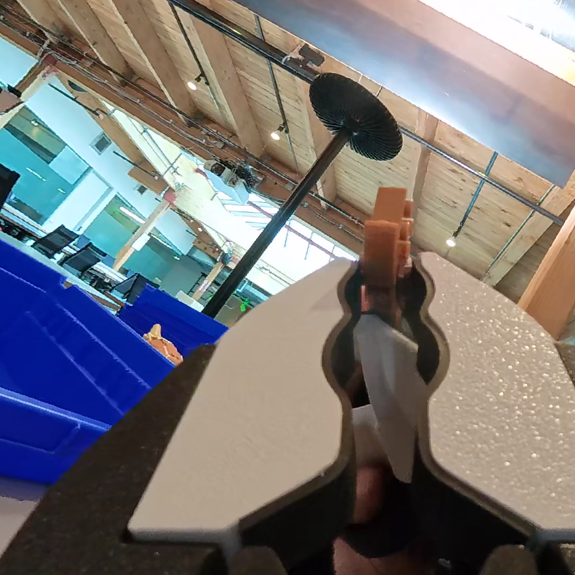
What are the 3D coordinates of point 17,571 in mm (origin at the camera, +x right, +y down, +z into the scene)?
(-30, 34, 66)

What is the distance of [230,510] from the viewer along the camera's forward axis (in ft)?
0.222

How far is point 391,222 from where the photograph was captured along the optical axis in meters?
0.122

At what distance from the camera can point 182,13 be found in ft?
16.716

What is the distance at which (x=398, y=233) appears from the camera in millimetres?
121

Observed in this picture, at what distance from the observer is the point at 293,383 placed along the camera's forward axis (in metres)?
0.087

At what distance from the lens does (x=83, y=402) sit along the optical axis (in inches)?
18.06

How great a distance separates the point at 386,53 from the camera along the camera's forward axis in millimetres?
2443

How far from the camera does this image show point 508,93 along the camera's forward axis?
7.466 ft

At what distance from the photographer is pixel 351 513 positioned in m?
0.077
